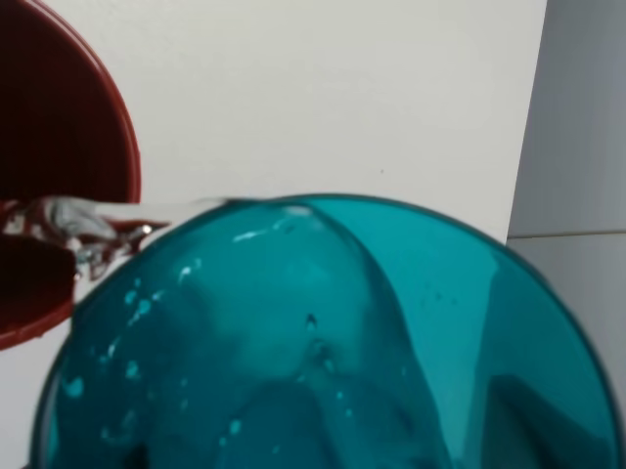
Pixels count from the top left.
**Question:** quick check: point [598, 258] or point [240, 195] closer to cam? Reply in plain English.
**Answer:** Going with point [240, 195].

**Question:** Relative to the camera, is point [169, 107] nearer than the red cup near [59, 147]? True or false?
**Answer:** false

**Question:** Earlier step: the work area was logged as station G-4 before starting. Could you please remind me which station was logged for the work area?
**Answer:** Station G-4

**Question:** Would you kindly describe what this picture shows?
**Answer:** A see-through teal container in the foreground has clear liquid streaming from it toward a dark red, round container on a white surface, with grey tiles at the right.

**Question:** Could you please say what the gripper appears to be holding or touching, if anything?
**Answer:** Apparently the see-through teal container, though no fingers are clearly visible

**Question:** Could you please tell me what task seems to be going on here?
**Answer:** Pouring clear liquid between containers

